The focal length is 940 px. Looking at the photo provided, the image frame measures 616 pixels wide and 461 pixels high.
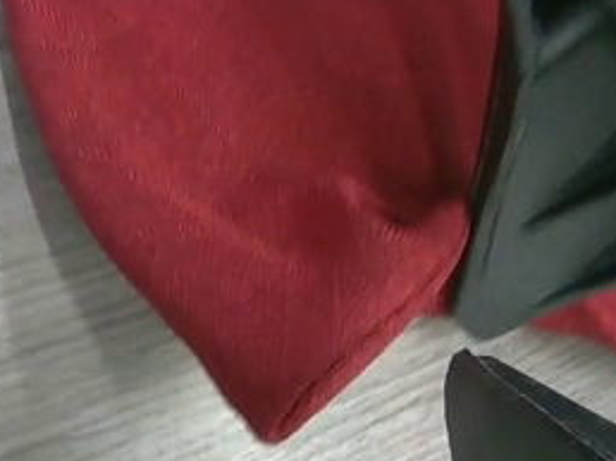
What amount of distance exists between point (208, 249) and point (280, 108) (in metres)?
0.046

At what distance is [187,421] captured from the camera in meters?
0.208

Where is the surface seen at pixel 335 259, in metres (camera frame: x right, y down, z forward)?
(0.006, 0.006, 0.209)

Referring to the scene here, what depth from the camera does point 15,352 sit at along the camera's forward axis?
189 mm

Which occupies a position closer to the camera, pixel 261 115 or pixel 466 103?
pixel 261 115

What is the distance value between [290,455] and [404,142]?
0.086 m

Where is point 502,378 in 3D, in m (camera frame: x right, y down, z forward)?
(0.026, 0.020, 0.131)

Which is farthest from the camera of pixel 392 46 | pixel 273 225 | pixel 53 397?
pixel 392 46

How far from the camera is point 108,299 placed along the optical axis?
0.662 feet

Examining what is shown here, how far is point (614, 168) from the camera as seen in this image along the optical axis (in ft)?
0.669

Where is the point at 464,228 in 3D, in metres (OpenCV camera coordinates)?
(0.036, 0.000, 0.225)

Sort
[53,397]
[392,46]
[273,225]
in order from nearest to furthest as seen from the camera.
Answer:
1. [53,397]
2. [273,225]
3. [392,46]

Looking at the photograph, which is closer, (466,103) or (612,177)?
(612,177)

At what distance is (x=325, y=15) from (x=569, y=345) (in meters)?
0.116

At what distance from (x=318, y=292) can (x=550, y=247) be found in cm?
5.7

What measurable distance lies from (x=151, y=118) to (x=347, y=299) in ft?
0.196

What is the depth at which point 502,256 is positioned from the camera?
224 mm

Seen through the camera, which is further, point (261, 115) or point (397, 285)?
point (261, 115)

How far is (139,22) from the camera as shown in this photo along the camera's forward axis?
213mm

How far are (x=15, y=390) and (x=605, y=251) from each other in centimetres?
13.4

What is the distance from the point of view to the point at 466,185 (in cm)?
25.5

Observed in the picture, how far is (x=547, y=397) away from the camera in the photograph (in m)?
0.124

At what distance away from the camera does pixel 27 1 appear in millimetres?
198
